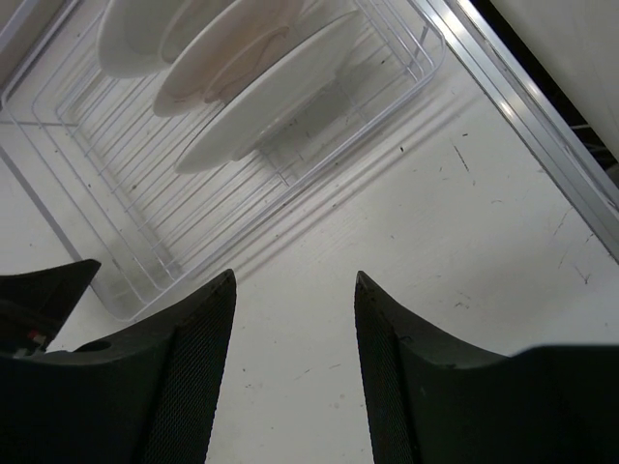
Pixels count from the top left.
- the spot at pixel column 166, row 303 depth value: 513 mm.
- the spot at pixel column 225, row 297 camera range: 130 mm.
- camera depth of the spot at pixel column 249, row 262: 471 mm.
- depth difference (the spot at pixel column 214, row 208 farther than the spot at pixel column 171, row 86): 179 mm.
- depth reading for the spot at pixel column 270, row 180: 447 mm.
- distance from camera to the spot at pixel column 467, row 139: 387 mm.
